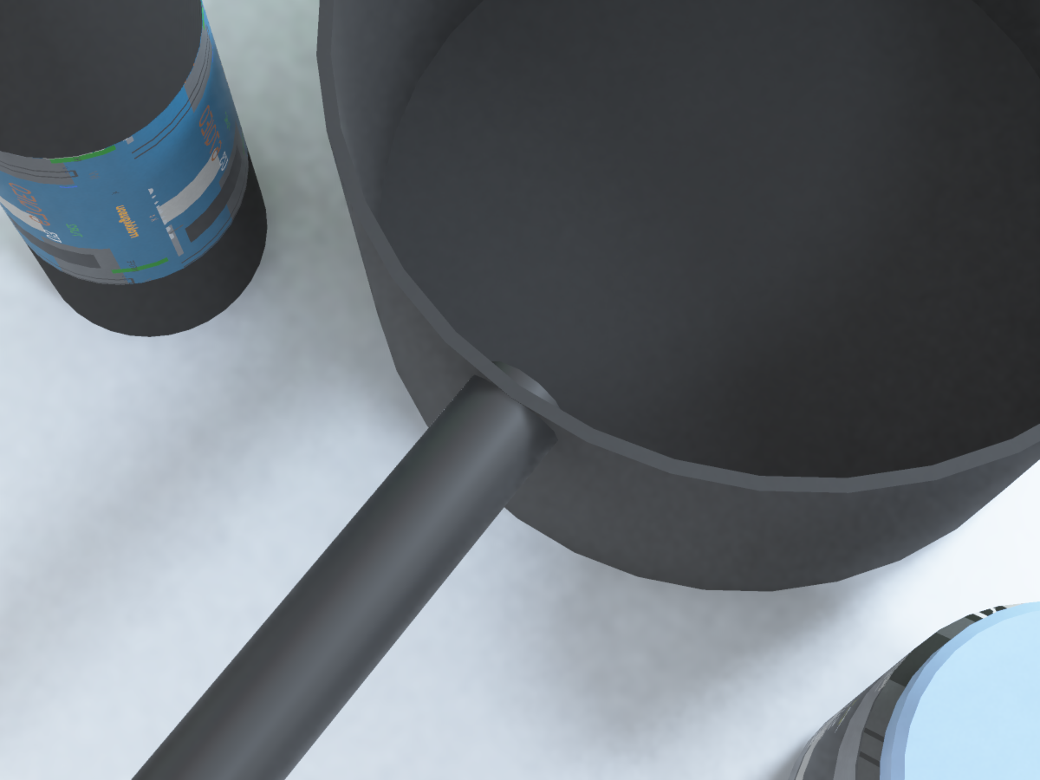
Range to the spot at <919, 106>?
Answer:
It's roughly 52.6 cm from the lens.
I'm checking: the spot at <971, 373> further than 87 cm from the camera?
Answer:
No.
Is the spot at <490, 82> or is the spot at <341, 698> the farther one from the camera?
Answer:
The spot at <490, 82>.
